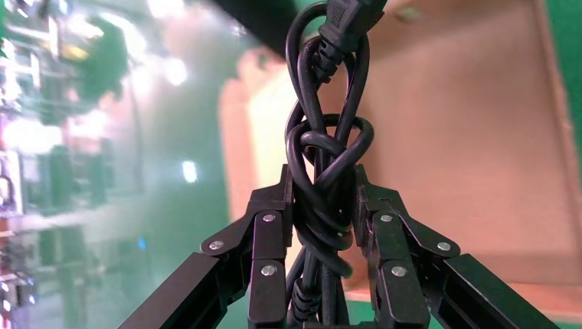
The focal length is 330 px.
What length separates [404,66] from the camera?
29.5 cm

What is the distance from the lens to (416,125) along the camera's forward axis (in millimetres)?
290

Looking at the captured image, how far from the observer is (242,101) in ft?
1.487

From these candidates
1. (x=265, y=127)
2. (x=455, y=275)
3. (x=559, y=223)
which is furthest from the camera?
(x=265, y=127)

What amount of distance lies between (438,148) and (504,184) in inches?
2.26

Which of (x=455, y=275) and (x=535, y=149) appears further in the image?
(x=535, y=149)

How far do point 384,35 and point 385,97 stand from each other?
57 mm

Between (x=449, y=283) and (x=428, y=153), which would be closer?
(x=449, y=283)

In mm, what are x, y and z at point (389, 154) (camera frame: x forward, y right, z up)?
(307, 92, 10)

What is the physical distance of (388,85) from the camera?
306 mm

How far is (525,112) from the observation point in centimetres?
23.5

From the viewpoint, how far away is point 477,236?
0.257m

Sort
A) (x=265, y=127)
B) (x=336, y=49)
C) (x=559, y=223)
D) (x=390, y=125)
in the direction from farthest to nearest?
(x=265, y=127) > (x=390, y=125) > (x=559, y=223) > (x=336, y=49)

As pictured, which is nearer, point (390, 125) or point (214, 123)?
point (390, 125)

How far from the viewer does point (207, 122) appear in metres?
0.518

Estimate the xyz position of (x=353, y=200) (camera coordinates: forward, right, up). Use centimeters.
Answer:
(15.0, 2.8, -1.6)

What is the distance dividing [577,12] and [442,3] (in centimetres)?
9.3

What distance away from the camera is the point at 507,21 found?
0.793ft

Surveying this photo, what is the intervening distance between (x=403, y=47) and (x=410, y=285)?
258 millimetres

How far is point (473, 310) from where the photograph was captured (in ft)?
0.300

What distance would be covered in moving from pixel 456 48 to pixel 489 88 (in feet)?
0.140

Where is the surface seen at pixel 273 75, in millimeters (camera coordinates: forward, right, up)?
(409, -20, 108)
